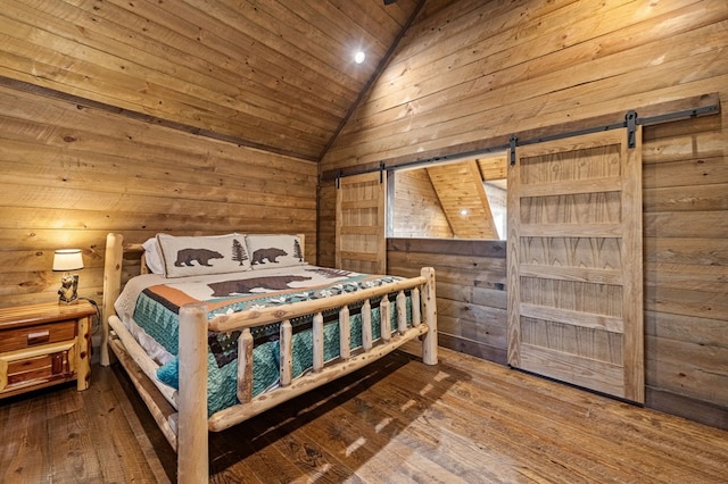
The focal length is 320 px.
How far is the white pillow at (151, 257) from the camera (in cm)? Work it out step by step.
Edge pixels: (149, 238), (157, 274)
Actual size ≈ 30.6 cm
Size in the image = sqrt((157 - 149)^2 + (274 - 238)^2) = 37 px
Depth = focal length * actual size / size in the image = 320 * 30.6 / 37 = 264.6 cm
